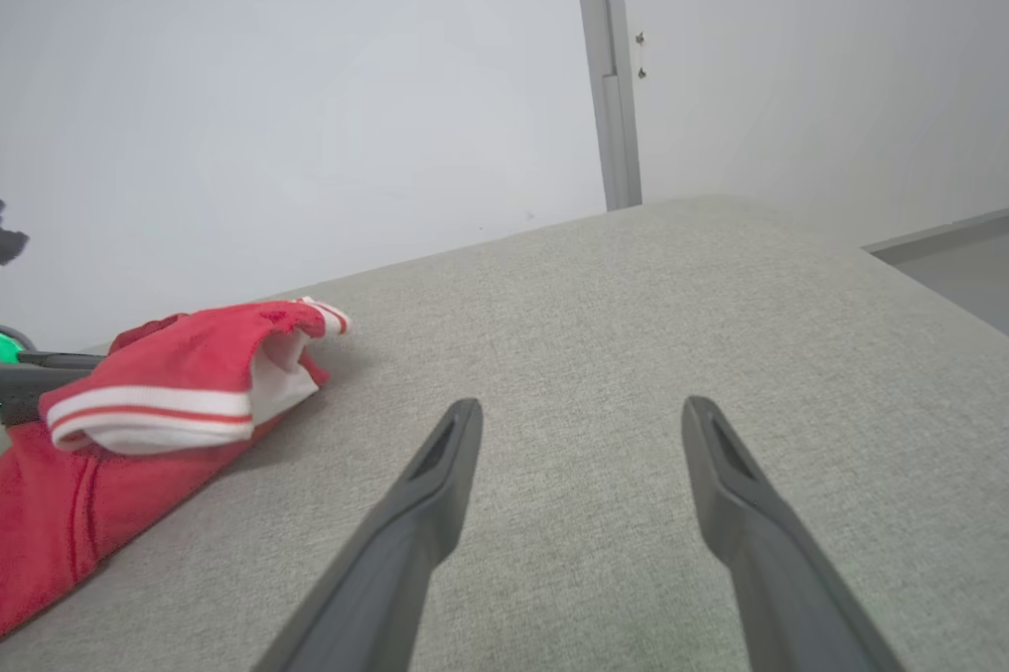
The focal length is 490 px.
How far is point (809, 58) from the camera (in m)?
0.651
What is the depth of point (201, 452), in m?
0.222
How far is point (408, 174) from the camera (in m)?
0.551
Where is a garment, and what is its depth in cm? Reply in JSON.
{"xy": [194, 385], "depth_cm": 20.7}
